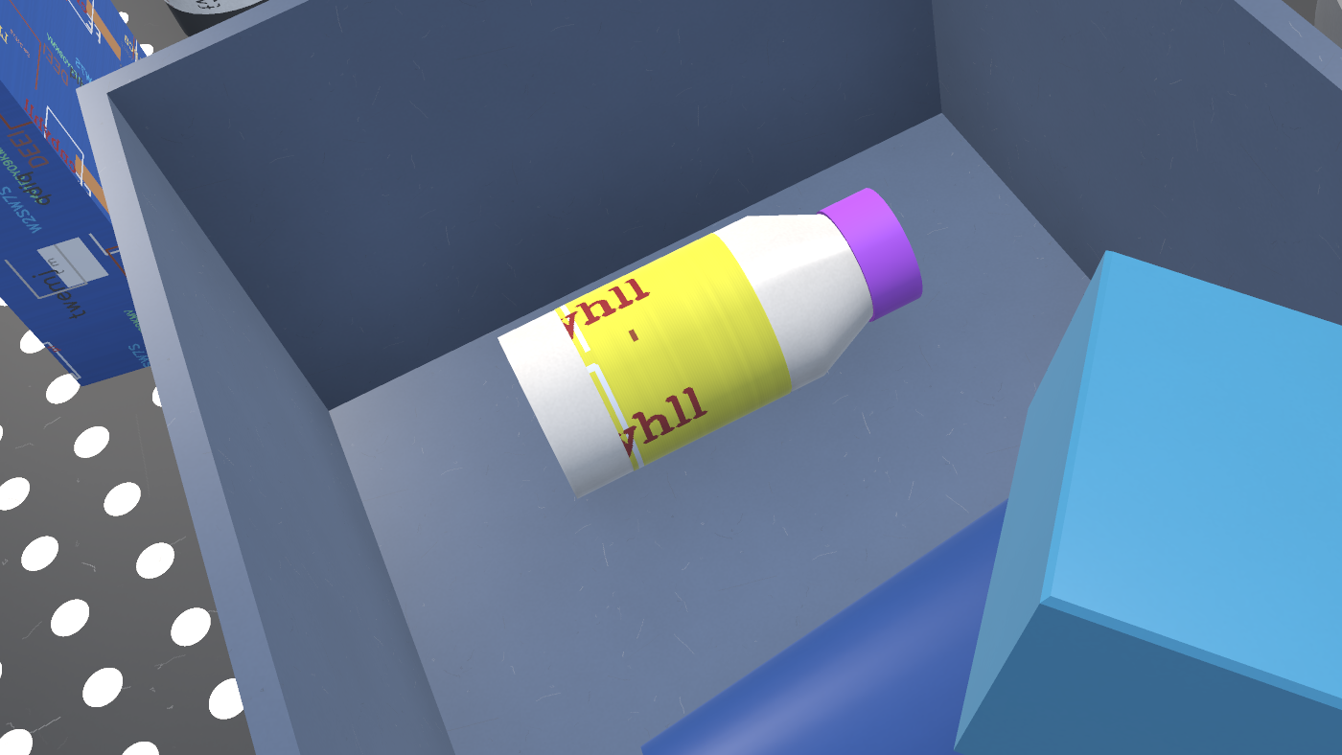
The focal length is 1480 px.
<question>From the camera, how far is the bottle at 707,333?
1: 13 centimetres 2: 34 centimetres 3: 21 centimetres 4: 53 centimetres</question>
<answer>2: 34 centimetres</answer>
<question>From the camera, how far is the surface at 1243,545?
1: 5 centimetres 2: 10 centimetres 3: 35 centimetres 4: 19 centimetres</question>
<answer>4: 19 centimetres</answer>
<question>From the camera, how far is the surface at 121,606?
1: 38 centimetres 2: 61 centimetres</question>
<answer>1: 38 centimetres</answer>
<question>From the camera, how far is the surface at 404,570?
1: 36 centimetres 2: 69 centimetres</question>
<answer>1: 36 centimetres</answer>
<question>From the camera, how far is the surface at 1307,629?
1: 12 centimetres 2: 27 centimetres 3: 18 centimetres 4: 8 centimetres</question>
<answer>3: 18 centimetres</answer>
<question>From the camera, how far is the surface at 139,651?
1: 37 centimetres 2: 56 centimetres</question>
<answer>1: 37 centimetres</answer>
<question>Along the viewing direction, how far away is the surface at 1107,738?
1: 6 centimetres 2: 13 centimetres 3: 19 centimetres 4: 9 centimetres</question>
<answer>3: 19 centimetres</answer>
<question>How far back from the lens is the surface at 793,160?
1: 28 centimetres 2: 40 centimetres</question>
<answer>2: 40 centimetres</answer>
